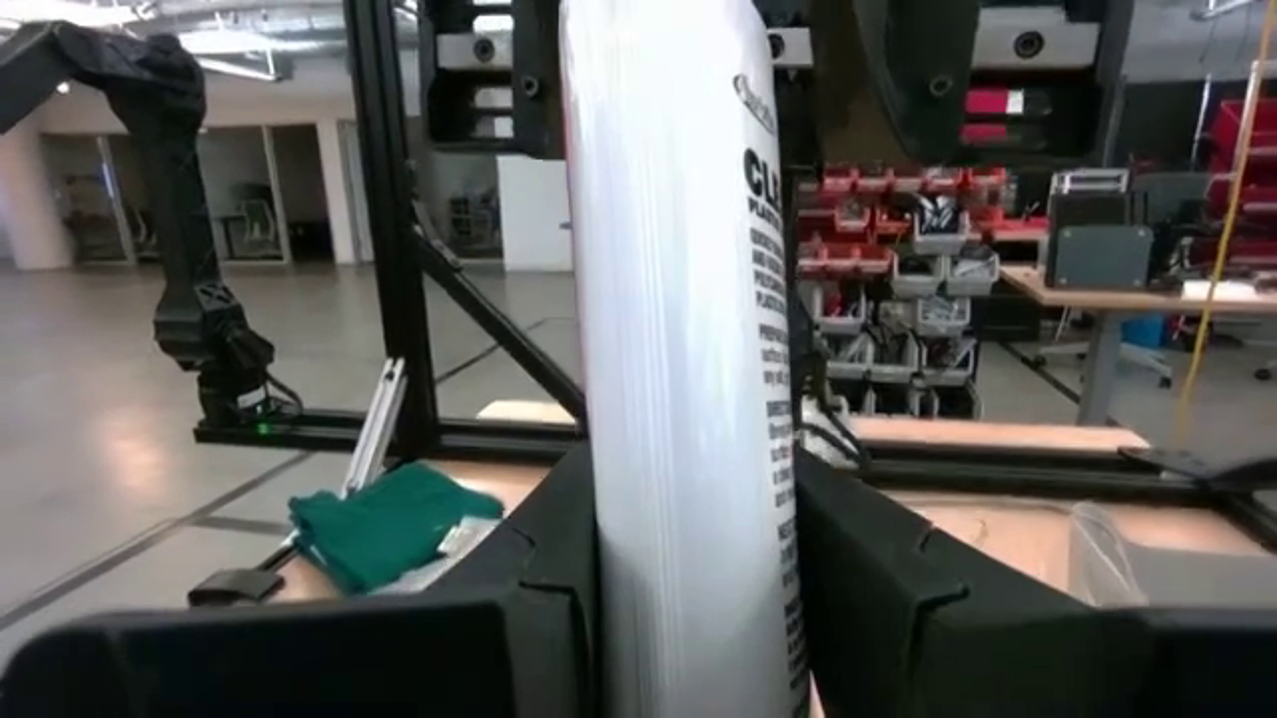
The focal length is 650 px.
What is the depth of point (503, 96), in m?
0.201
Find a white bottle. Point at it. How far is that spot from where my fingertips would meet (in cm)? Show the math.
Where the fingertips would meet: pixel (703, 471), depth ≈ 10.9 cm
White bottle: pixel (667, 60), depth ≈ 8.1 cm
Forward = object depth - fingertip depth = 8.1 - 10.9 = -2.8 cm
Right of the fingertips ≈ -0.7 cm
Down from the fingertips ≈ -5.6 cm
Distance = sqrt(forward^2 + right^2 + down^2) = sqrt((-2.8)^2 + (-0.7)^2 + (-5.6)^2) = 6.3 cm
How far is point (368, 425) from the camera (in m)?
0.621
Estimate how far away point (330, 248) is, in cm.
482.6
